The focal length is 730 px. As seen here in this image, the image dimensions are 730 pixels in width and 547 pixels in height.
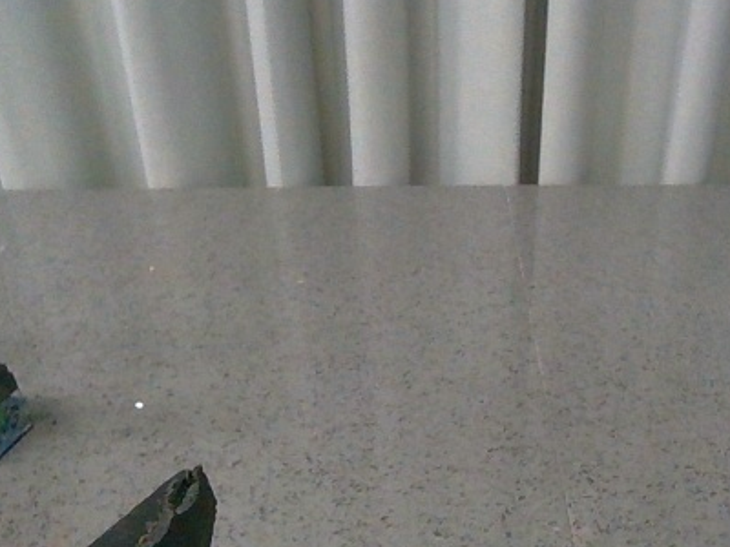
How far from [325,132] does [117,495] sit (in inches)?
18.27

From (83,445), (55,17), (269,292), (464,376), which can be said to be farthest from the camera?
(55,17)

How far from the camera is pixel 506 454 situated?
345mm

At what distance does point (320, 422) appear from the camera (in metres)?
0.378

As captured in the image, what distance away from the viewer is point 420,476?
0.336 m

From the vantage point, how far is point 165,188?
723mm

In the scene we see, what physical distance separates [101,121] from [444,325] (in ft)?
1.541

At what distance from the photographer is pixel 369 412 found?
0.382 metres

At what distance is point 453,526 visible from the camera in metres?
0.306

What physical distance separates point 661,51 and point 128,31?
0.480 m

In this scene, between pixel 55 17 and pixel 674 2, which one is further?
pixel 55 17

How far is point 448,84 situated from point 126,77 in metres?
0.295

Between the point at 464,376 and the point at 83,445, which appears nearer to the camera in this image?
the point at 83,445

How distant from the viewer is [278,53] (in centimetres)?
67.1

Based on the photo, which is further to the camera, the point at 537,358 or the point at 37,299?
the point at 37,299

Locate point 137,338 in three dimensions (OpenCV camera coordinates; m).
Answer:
(-0.142, 0.041, 0.466)

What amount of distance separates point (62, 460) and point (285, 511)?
120 millimetres

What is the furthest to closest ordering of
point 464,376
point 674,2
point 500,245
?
1. point 674,2
2. point 500,245
3. point 464,376

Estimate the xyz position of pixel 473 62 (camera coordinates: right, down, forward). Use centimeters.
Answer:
(10.0, -19.2, 67.1)

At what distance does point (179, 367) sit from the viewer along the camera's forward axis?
1.420 ft

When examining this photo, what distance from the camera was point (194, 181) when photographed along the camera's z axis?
74.5 centimetres

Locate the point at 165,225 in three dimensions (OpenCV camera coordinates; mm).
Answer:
(-169, -40, 638)

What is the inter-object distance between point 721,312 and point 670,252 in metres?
0.096
